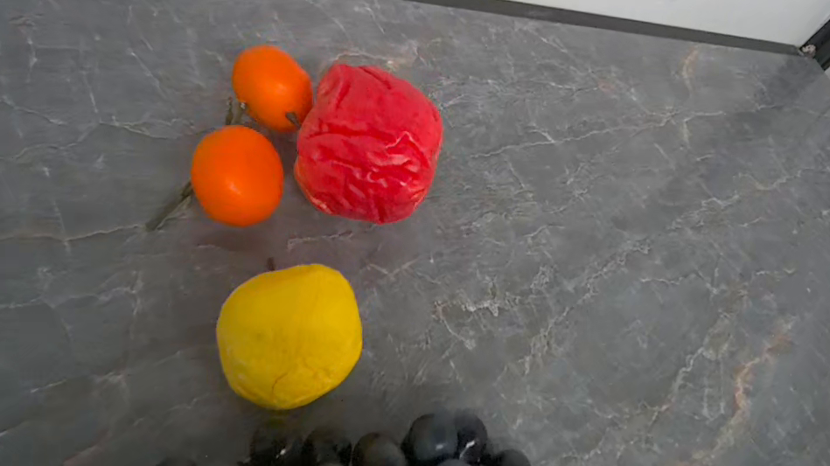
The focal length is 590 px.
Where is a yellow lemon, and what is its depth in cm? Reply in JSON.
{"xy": [289, 323], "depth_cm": 21.7}
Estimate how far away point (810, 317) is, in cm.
41.4
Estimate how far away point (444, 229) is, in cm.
33.1
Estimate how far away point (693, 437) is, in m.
0.323
